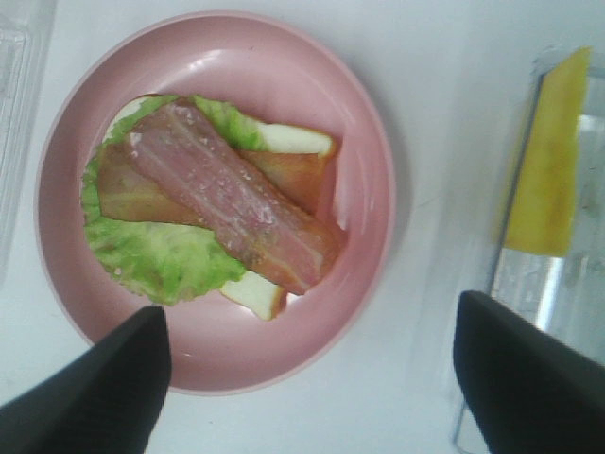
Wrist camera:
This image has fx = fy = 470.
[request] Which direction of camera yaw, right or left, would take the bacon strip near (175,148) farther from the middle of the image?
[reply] Right.
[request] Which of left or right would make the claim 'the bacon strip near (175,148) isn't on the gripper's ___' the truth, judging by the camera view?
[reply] Right.
